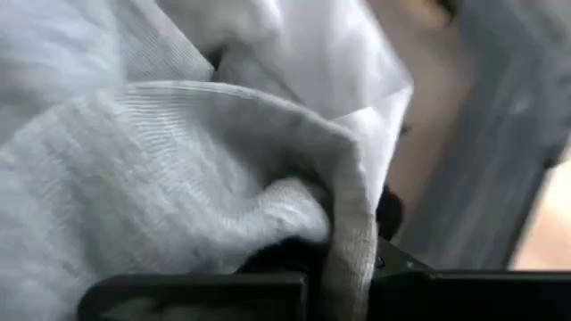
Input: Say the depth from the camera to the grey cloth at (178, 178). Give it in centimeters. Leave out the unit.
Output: 8.5
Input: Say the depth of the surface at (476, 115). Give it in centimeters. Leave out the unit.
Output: 16.7
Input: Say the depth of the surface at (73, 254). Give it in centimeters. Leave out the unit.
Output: 8.1
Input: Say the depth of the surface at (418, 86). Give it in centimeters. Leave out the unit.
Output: 15.8
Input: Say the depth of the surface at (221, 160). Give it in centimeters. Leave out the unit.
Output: 9.4
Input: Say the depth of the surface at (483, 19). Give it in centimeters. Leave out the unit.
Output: 16.8
